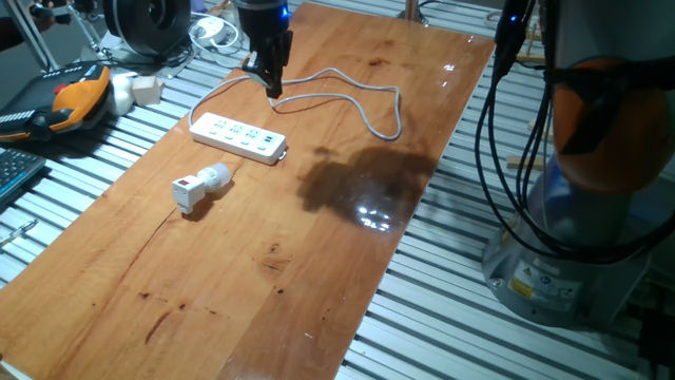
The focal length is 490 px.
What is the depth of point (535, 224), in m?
0.683
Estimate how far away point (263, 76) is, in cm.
76.3
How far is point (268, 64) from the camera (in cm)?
78.3
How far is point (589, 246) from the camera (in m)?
0.649
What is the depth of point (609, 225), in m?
0.644
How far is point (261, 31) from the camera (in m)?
0.717
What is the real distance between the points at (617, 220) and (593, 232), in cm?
3.5
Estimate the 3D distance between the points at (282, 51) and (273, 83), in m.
0.055
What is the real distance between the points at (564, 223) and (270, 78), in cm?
49.4
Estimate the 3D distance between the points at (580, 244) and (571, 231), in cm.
2.1
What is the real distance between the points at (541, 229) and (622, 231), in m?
0.100
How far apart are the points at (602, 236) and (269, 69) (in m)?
0.546
